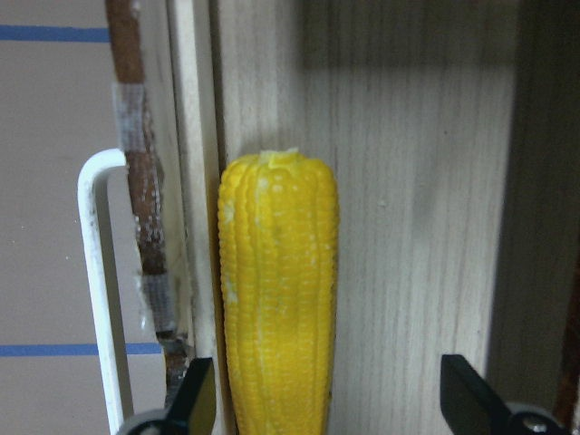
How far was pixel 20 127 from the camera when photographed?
302 mm

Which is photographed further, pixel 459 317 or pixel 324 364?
pixel 459 317

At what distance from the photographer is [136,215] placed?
133 mm

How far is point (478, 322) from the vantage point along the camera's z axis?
22.5 centimetres

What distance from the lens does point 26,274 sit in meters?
0.324

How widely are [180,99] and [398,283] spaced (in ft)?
0.453

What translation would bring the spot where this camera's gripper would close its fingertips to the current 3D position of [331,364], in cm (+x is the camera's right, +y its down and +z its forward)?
(0.5, 0.9, 3.1)

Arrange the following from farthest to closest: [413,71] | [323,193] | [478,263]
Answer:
[478,263]
[413,71]
[323,193]

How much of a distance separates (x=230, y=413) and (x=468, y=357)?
0.130 meters

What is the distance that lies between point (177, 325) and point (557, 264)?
0.193 m

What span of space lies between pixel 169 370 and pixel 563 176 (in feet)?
0.670

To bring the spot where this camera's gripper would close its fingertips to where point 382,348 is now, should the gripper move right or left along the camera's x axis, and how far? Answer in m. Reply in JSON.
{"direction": "right", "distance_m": 0.036}

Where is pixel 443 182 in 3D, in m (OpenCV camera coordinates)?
(0.075, -0.018, 0.207)

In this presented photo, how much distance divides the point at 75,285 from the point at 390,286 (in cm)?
24.7

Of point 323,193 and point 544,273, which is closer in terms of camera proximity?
point 323,193

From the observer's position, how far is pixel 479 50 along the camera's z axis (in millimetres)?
194

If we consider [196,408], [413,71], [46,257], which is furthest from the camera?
[46,257]

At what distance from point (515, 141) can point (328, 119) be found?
3.61 inches

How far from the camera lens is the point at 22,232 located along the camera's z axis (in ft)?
1.040

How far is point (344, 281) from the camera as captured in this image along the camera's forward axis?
0.709ft

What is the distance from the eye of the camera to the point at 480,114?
201 mm

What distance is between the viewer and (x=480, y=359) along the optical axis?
22.9 cm

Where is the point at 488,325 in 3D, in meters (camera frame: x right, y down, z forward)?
(0.105, 0.057, 0.226)

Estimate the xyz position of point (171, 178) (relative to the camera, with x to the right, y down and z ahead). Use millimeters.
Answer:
(-42, -14, 147)

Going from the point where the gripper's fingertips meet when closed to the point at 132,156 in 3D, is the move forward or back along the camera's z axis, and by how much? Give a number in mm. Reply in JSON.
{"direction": "back", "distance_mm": 32}

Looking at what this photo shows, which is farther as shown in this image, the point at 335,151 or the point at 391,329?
the point at 391,329

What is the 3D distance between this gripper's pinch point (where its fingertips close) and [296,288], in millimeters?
32
